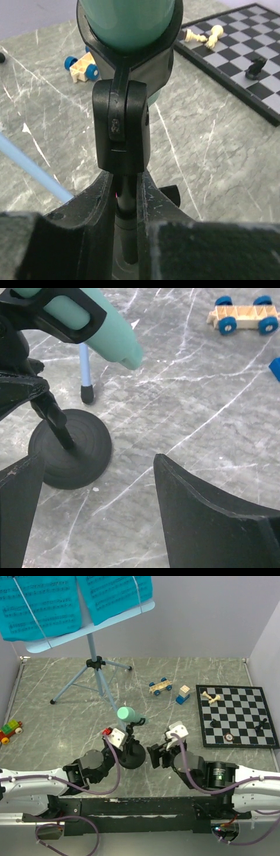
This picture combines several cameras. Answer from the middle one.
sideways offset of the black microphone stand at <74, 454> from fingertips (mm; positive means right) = -38
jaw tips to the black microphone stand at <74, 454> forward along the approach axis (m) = 0.106
